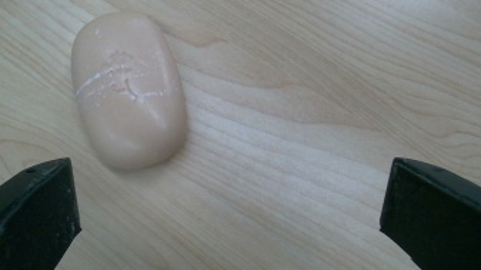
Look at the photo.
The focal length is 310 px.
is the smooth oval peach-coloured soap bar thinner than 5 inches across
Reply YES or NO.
YES
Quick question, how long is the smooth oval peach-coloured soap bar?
It's about 3.5 inches long.
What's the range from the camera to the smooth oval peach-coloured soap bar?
It's 6.3 inches away.
